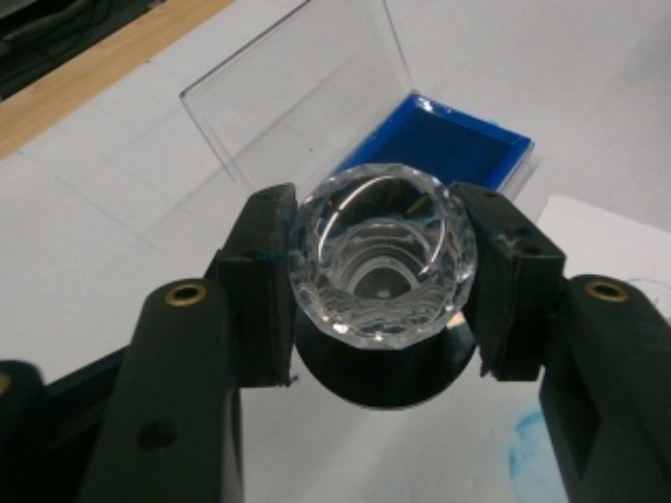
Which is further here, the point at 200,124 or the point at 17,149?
the point at 17,149

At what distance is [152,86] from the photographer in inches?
14.06

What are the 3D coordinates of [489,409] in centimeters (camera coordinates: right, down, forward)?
(6.9, 7.1, 19.9)

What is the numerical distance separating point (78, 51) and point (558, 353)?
6.436 feet

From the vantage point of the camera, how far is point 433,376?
0.107 metres

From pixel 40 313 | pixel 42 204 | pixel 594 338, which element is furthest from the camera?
pixel 42 204

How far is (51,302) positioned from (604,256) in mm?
302

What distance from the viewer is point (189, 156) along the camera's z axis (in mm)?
309

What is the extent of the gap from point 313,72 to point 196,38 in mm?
190

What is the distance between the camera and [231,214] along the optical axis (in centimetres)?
27.7

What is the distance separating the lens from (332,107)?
279mm

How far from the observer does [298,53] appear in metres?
0.239

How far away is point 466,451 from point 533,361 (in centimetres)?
12.4

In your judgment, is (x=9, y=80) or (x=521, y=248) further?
(x=9, y=80)

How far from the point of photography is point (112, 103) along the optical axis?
35.0 cm

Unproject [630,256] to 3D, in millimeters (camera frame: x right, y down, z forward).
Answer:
(156, 3, 233)

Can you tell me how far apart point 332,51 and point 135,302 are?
177mm

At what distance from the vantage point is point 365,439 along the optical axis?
0.198 meters

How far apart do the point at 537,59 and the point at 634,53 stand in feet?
0.227

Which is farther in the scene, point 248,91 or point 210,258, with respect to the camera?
point 210,258

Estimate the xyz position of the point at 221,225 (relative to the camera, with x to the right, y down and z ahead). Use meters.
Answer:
(-0.068, -0.016, 0.273)

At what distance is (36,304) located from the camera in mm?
255

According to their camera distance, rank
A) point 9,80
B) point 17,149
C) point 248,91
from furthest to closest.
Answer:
1. point 9,80
2. point 17,149
3. point 248,91
